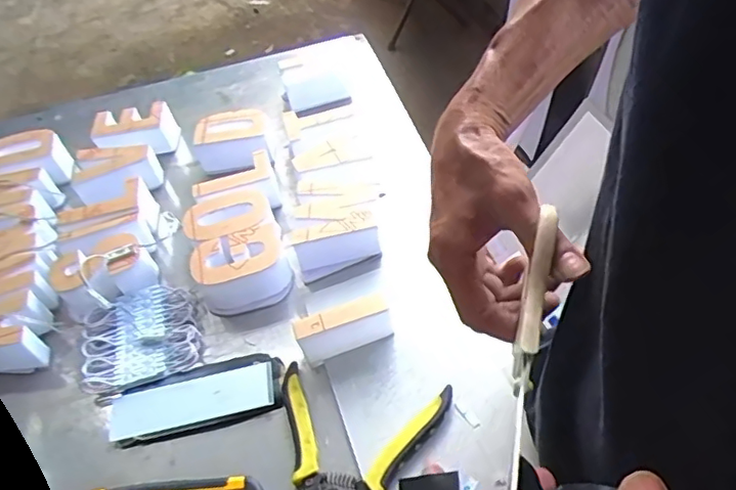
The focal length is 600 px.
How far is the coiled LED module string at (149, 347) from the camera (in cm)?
55.8
